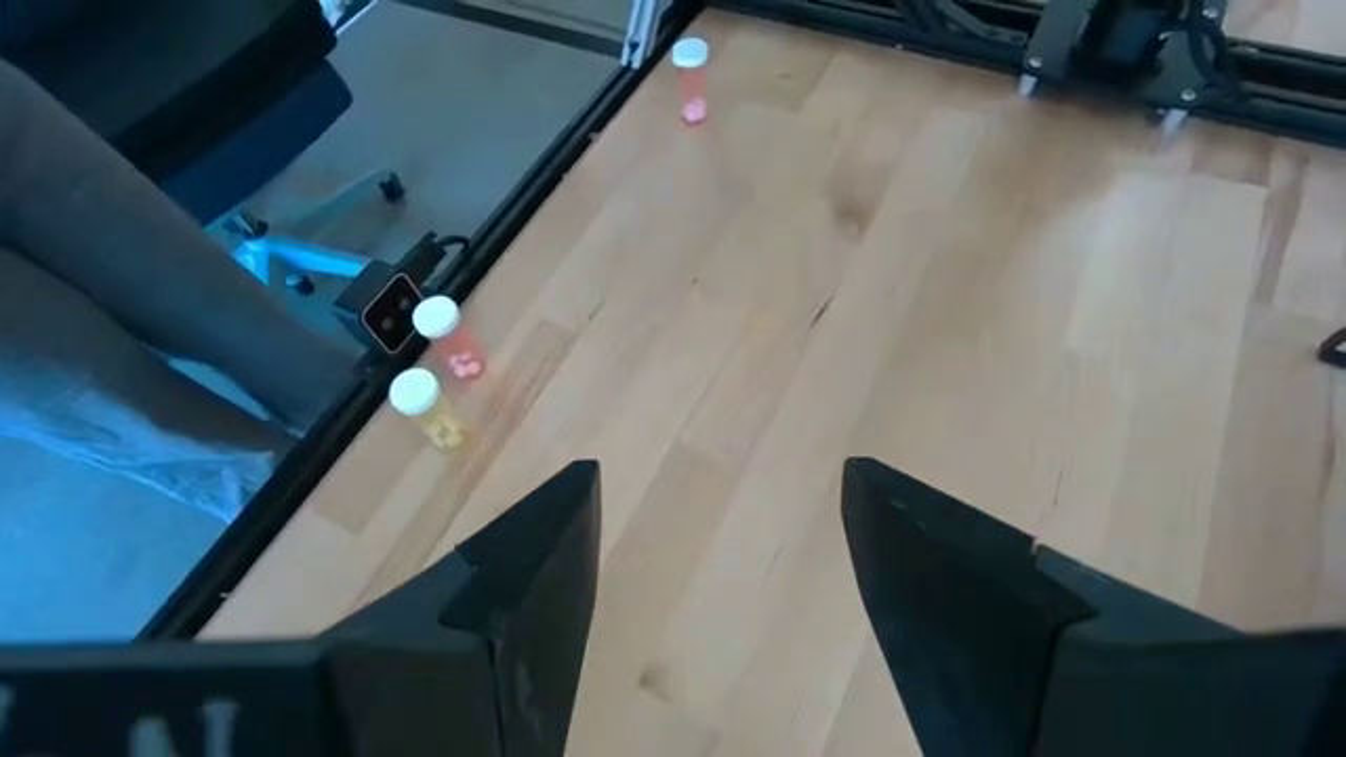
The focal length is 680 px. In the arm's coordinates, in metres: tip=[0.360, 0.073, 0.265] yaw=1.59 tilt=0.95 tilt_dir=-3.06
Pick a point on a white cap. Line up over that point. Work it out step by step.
White cap: at (413, 392)
Where the gripper would land: (742, 713)
Gap right in the picture: about -0.176 m
Gap up in the picture: about 0.159 m
Picture right, in the arm's axes = (cos(yaw), sin(yaw)) = (cos(1.59), sin(1.59)) = (-0.019, 1.000)
Picture up, in the arm's axes = (-sin(yaw), cos(yaw)) = (-1.000, -0.019)
Move = gap right * picture right + gap up * picture up = -0.176 * (-0.019, 1.000) + 0.159 * (-1.000, -0.019) = (-0.156, -0.179) m
New position = tip + move = (0.360, 0.073) + (-0.156, -0.179) = (0.204, -0.106) m
Distance to move = sqrt((-0.156)^2 + (-0.179)^2) = 0.237 m
Lined up to begin with (within 0.02 m)? 0.237 >= 0.02, so no
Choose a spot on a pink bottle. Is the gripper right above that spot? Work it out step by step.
Pink bottle: at (436, 316)
Where the gripper would land: (742, 713)
Gap right in the picture: about -0.172 m
Gap up in the picture: about 0.211 m
Picture right, in the arm's axes = (cos(yaw), sin(yaw)) = (cos(1.59), sin(1.59)) = (-0.019, 1.000)
Picture up, in the arm's axes = (-sin(yaw), cos(yaw)) = (-1.000, -0.019)
Move = gap right * picture right + gap up * picture up = -0.172 * (-0.019, 1.000) + 0.211 * (-1.000, -0.019) = (-0.208, -0.176) m
New position = tip + move = (0.360, 0.073) + (-0.208, -0.176) = (0.152, -0.103) m
Distance to move = sqrt((-0.208)^2 + (-0.176)^2) = 0.272 m
Lined up (within 0.02 m)? 0.272 >= 0.02, so no
